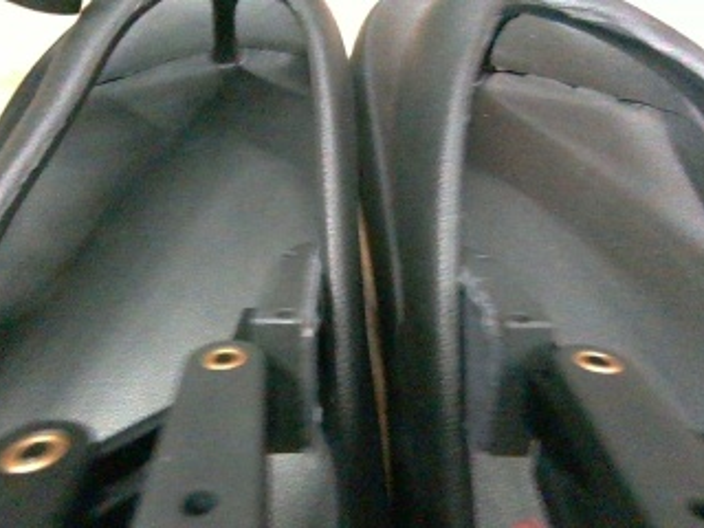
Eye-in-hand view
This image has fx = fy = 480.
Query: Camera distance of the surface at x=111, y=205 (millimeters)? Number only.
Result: 152
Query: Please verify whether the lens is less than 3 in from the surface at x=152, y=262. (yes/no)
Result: no
